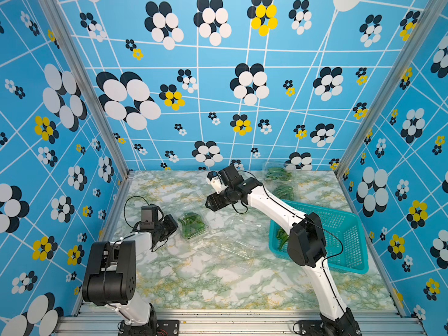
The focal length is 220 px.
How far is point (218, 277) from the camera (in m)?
0.871
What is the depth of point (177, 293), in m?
0.835
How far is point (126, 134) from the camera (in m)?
1.084
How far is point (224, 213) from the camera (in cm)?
106.2
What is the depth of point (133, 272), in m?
0.507
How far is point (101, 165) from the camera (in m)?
1.039
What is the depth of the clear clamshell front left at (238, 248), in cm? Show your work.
Real size ≈ 15.8 cm
Opposite edges: (222, 240), (255, 256)
Apparent size = √((255 - 222)² + (256 - 240)²) = 37 px
Distance = focal length · real size / apparent size = 220 · 15.8 / 37 = 93.9 cm
